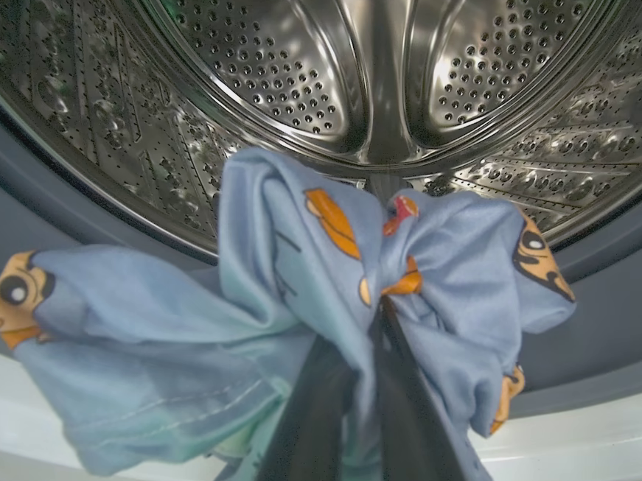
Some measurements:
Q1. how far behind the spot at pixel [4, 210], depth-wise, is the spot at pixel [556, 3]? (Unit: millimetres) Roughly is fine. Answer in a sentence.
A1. Taking the spot at pixel [4, 210] as the reference, the spot at pixel [556, 3] is farther away by 148mm.

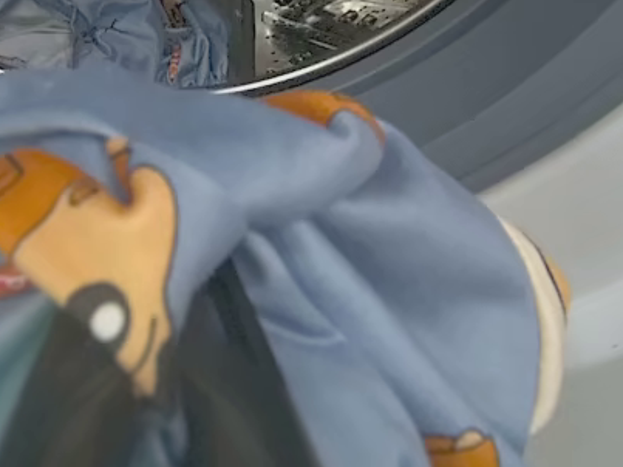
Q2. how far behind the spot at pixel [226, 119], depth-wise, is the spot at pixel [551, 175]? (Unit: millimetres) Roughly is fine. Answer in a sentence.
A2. Taking the spot at pixel [226, 119] as the reference, the spot at pixel [551, 175] is farther away by 142mm.

